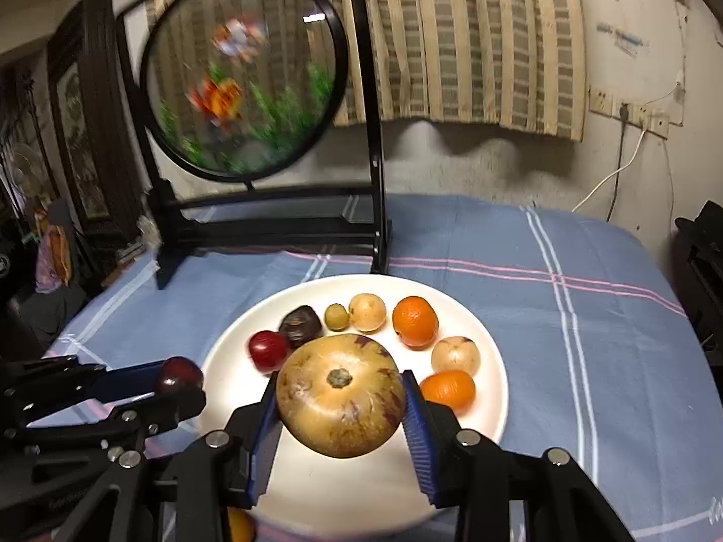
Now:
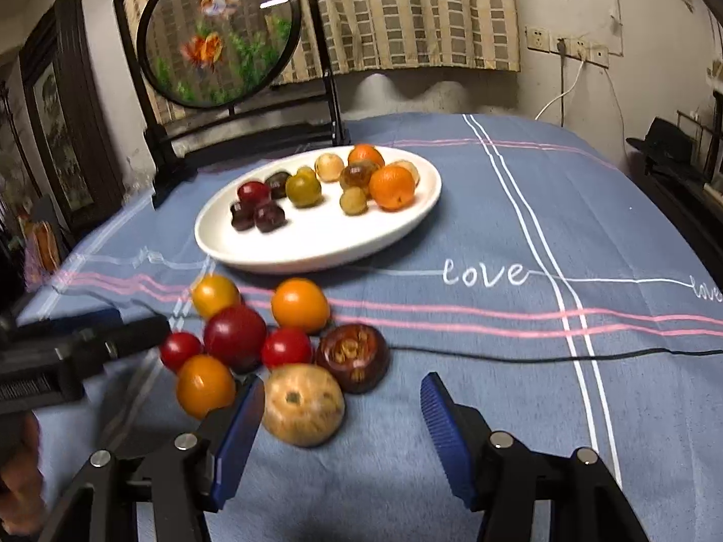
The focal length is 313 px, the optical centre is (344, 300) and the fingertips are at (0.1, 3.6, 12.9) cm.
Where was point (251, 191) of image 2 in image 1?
[265, 349]
